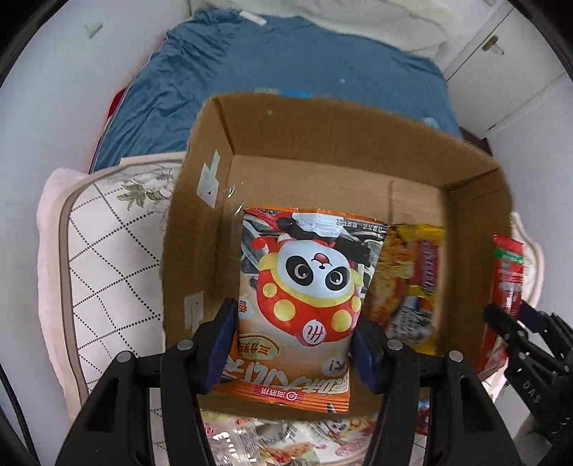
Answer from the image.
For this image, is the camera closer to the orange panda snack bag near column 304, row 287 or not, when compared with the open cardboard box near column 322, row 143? Yes
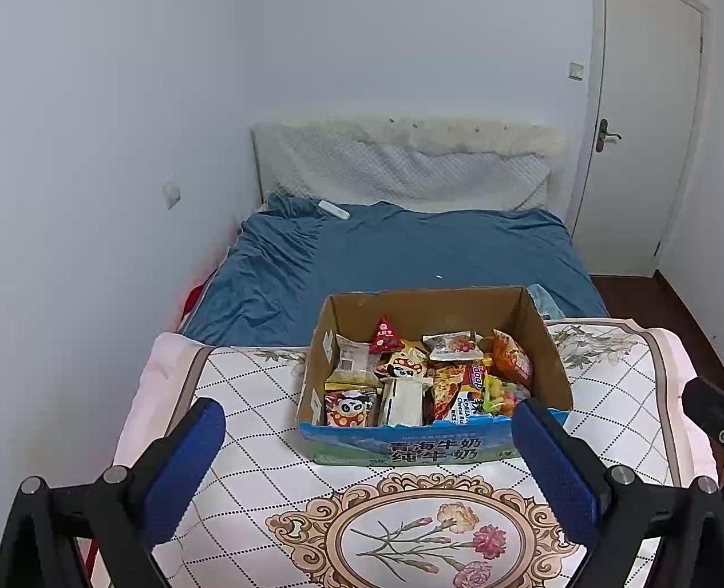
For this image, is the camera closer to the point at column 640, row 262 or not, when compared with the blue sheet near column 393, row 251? No
